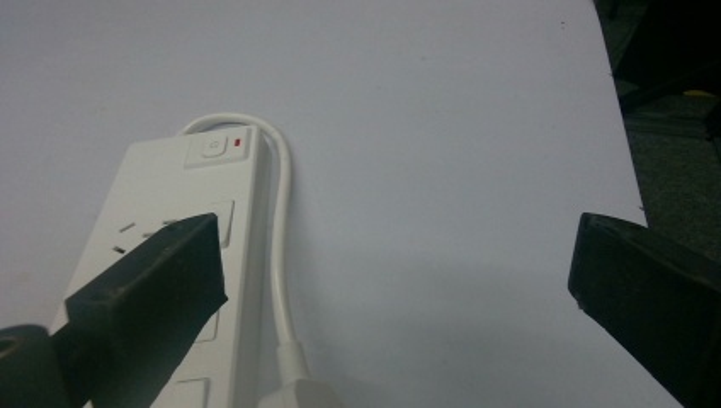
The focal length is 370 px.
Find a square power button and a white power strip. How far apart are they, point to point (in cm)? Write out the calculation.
Square power button: at (218, 147), depth ≈ 22.1 cm
White power strip: at (189, 174), depth ≈ 21.2 cm
Gap in the image plane ≈ 2.2 cm
Depth gap = 22.1 − 21.2 = 0.9 cm
Total distance = √(gap in the image plane² + depth gap²) = √(2.2² + 0.9²) = 2.4 cm
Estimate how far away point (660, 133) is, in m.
1.094
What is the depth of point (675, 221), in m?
0.914
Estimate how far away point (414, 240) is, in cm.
20.0
